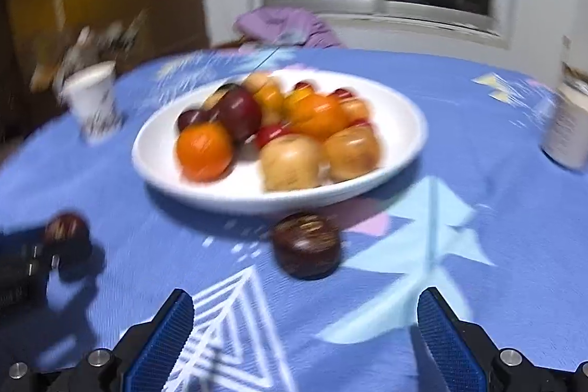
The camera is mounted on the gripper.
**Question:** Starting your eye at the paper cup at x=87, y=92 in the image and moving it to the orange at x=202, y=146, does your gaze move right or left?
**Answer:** right

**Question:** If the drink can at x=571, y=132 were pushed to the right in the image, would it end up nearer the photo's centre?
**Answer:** no

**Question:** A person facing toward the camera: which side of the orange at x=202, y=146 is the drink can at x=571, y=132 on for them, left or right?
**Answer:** left

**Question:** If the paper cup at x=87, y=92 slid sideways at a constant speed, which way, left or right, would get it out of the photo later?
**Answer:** right

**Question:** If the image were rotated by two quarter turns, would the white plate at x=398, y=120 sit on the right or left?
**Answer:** left

